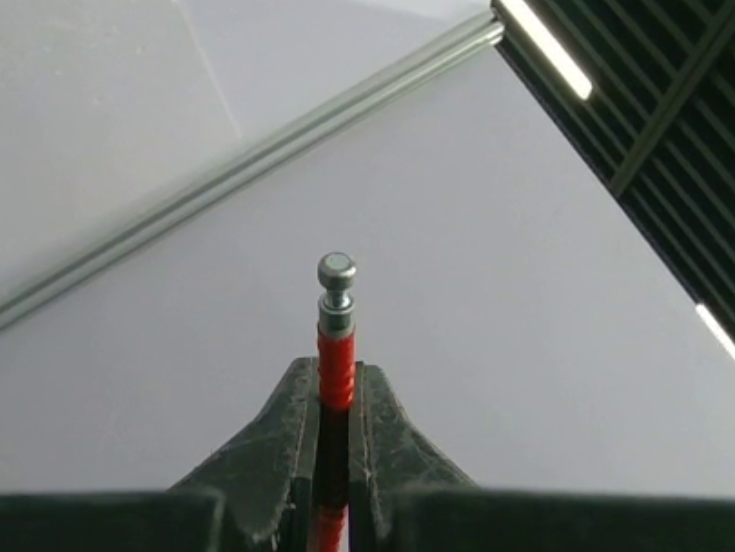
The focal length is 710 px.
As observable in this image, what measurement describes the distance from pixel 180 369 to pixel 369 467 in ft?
2.60

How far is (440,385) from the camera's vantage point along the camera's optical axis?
825mm

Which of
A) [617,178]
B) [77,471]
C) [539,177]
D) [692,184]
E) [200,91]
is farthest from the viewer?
[617,178]

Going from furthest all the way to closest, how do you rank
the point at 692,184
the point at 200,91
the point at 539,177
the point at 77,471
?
the point at 692,184, the point at 539,177, the point at 77,471, the point at 200,91

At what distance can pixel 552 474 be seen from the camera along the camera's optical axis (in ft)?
2.58

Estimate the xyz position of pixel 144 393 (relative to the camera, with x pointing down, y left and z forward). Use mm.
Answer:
(140, 267, 838)

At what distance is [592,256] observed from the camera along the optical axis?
0.87 meters

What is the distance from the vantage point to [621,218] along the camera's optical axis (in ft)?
2.90

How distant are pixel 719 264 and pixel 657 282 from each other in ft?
7.92

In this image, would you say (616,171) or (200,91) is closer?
(200,91)

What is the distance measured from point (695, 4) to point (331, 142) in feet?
6.37

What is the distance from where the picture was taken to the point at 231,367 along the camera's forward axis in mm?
843

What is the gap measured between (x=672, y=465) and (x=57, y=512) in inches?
33.51

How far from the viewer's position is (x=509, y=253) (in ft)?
2.87

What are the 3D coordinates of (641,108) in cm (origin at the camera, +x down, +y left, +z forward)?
(-66.8, -109.2, 289.1)

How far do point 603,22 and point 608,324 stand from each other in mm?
2316

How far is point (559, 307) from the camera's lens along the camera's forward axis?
0.85 meters

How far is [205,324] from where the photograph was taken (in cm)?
86.1

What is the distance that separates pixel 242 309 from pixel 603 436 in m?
0.44

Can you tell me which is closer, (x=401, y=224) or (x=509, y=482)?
(x=509, y=482)

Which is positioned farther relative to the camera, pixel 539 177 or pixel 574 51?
pixel 574 51

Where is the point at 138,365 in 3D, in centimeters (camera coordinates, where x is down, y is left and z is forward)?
(10.9, 27.7, 84.8)

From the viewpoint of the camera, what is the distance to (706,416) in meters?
0.80
